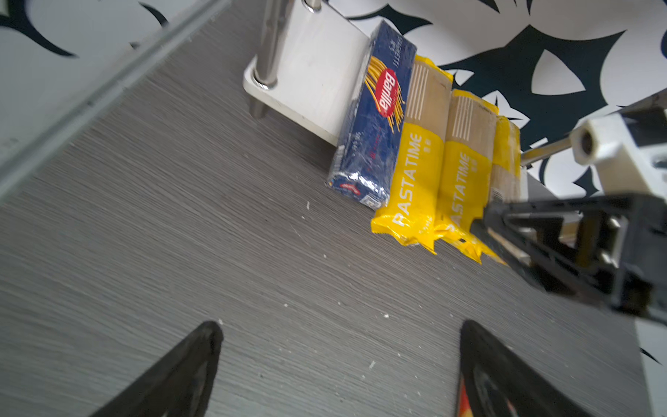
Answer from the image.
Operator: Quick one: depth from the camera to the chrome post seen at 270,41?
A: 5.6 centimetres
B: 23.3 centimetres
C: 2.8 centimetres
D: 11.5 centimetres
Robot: B
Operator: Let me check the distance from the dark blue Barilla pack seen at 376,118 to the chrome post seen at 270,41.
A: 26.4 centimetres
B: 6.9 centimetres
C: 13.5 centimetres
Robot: C
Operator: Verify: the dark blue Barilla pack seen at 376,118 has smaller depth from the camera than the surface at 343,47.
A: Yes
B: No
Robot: A
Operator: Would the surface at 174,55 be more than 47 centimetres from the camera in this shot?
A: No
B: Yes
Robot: A
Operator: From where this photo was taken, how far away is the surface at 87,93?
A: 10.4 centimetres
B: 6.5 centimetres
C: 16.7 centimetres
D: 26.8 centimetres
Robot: D
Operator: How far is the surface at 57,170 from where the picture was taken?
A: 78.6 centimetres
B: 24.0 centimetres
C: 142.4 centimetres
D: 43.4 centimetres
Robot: B
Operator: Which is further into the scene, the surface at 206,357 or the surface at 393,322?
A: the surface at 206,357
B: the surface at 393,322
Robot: B
